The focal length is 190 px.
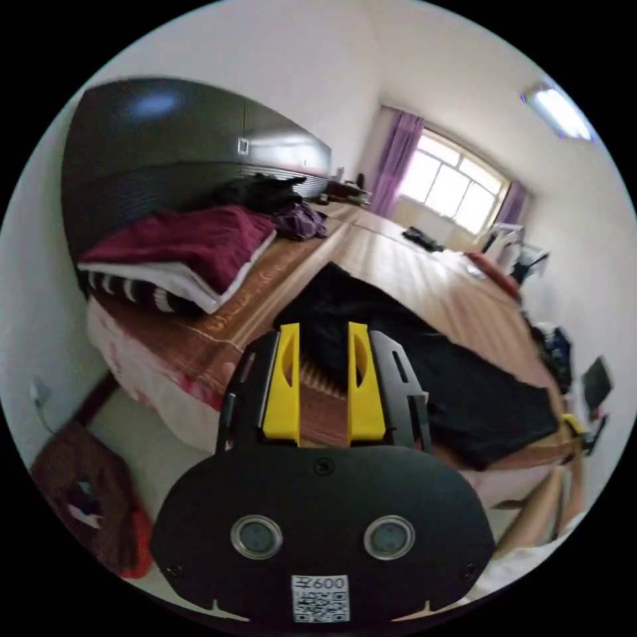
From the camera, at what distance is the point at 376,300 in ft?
2.160

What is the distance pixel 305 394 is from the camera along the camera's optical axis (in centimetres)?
42.0

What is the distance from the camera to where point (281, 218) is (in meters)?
1.015

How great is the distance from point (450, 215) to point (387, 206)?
7.256ft

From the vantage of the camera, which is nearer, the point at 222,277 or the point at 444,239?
the point at 222,277

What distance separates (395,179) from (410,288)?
5992mm

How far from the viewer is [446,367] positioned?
0.650 m

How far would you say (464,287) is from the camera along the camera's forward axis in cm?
148.0

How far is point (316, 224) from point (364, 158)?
593.0cm

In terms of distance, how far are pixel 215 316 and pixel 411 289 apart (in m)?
1.012

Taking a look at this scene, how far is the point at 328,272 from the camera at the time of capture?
2.153 ft

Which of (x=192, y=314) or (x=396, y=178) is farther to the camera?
(x=396, y=178)

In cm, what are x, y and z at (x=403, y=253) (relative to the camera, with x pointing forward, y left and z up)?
(152.6, -72.2, 63.9)

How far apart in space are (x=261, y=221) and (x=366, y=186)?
20.446ft

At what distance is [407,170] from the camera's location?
435.0 centimetres

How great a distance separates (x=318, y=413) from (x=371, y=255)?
1124 mm

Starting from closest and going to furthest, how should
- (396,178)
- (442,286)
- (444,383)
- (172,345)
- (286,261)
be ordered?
(172,345), (444,383), (286,261), (442,286), (396,178)

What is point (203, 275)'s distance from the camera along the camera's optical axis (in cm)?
43.8

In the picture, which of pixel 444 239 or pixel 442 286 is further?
pixel 444 239

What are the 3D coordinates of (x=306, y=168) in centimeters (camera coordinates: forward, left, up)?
(202.6, 21.6, 210.8)

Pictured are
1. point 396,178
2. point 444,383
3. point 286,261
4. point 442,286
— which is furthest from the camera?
point 396,178

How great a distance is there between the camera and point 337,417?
0.405 metres

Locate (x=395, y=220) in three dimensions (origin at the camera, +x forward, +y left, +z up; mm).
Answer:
(5470, -2436, 3494)
